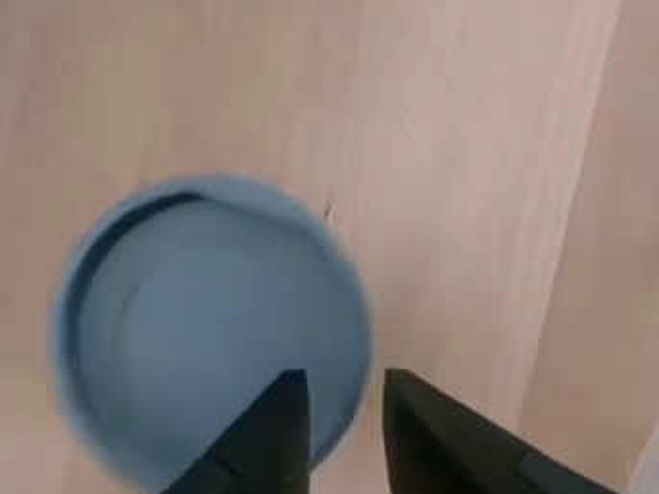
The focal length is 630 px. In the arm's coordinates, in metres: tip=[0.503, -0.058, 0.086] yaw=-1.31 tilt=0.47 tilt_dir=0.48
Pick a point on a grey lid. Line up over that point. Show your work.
Grey lid: pixel (212, 300)
Going straight down, the gripper lands at: (352, 402)
Error right in the picture: about -0.027 m
Error up in the picture: about 0.019 m
Picture right, in the arm's axes = (cos(yaw), sin(yaw)) = (cos(-1.31), sin(-1.31)) = (0.258, -0.966)
Picture up, in the arm's axes = (-sin(yaw), cos(yaw)) = (0.966, 0.258)
Move = error right * picture right + error up * picture up = -0.027 * (0.258, -0.966) + 0.019 * (0.966, 0.258) = (0.011, 0.031) m
New position = tip + move = (0.503, -0.058) + (0.011, 0.031) = (0.514, -0.027) m
Distance to move = sqrt(0.011^2 + 0.031^2) = 0.033 m
Lined up already (within 0.02 m)? 0.033 >= 0.02, so no
